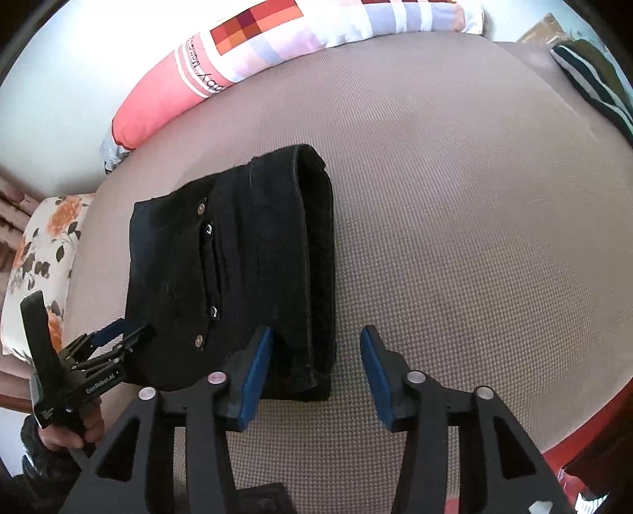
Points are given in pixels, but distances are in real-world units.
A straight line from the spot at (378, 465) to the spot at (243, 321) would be 14 cm long.
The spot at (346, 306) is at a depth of 17 cm.
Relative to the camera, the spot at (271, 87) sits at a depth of 32 cm.
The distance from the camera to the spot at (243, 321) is 16 cm.
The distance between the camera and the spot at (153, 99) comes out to 36 cm.
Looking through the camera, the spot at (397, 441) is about 13 cm away.
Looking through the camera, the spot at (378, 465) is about 13 cm away.
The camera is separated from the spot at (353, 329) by 17 cm.
